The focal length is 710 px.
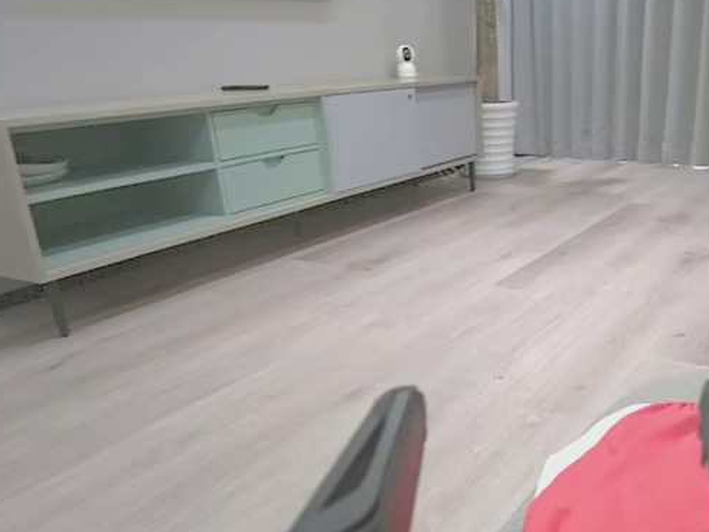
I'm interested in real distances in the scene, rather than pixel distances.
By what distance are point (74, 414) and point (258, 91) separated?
1.26 metres

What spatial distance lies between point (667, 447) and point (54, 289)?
1775 mm

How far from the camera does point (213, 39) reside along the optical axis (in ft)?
8.59

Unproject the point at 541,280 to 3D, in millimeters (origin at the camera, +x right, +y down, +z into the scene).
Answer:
(523, 36, 1967)

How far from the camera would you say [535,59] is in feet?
13.58

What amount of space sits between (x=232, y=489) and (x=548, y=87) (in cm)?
354.6

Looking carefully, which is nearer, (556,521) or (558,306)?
(556,521)

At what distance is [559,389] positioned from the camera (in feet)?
4.32

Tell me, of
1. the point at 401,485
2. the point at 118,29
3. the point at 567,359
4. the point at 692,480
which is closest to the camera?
the point at 401,485

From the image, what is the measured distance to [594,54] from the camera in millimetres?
3911

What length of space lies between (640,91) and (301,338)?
113.58 inches

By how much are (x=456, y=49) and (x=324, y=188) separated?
5.111 feet

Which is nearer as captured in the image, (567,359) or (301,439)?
(301,439)

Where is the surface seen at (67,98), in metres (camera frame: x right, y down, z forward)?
(-0.755, -0.448, 2.262)

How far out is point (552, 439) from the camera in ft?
3.76

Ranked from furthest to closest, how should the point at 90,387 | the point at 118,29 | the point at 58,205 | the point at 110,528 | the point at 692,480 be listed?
the point at 118,29, the point at 58,205, the point at 90,387, the point at 110,528, the point at 692,480

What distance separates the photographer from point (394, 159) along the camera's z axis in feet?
9.29

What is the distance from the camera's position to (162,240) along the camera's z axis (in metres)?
2.08

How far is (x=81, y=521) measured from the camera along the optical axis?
1132 mm

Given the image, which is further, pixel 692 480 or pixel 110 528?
pixel 110 528

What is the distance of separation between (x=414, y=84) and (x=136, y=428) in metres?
1.88

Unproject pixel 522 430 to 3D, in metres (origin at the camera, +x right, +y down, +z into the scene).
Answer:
(0.287, 0.287, 1.197)

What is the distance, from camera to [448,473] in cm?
110.0
